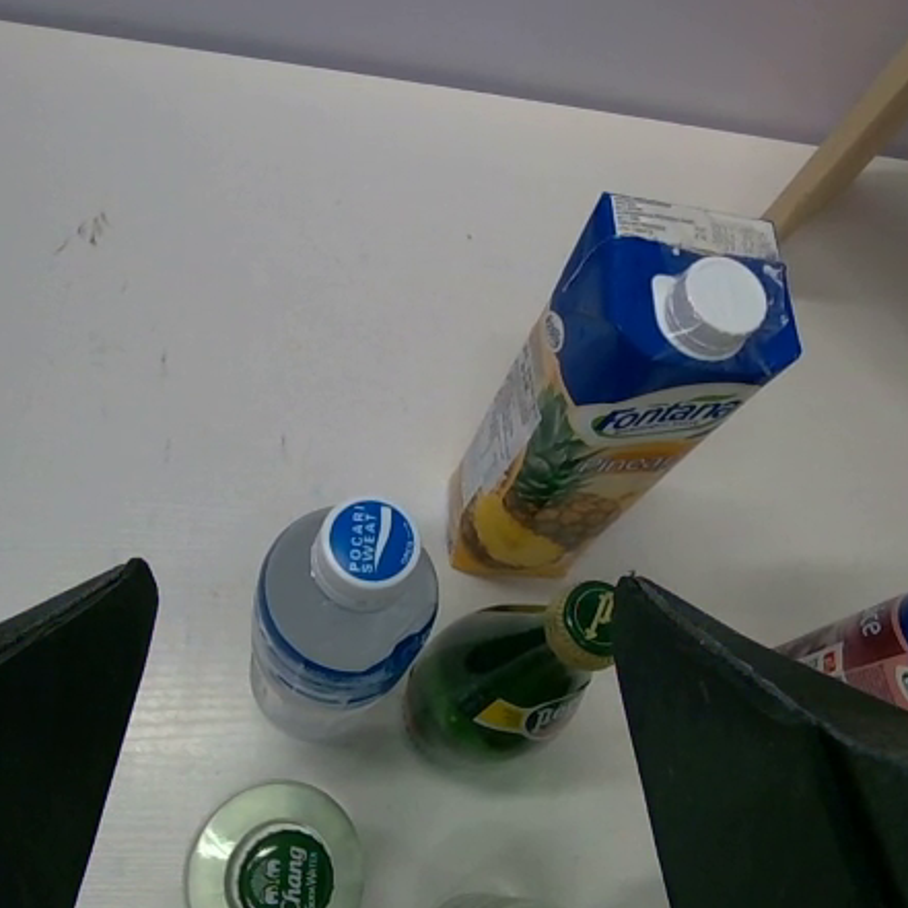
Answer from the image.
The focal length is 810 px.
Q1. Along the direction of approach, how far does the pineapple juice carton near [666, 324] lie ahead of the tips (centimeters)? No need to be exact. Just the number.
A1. 13

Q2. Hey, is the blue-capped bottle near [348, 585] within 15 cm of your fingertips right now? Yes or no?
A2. yes

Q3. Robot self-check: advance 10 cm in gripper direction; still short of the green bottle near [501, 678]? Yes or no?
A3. no

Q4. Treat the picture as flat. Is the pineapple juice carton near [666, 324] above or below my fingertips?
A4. above

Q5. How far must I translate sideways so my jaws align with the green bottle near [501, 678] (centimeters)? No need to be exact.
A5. right 4

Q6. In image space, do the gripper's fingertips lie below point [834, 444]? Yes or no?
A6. yes

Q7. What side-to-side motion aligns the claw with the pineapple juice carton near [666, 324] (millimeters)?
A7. right 86

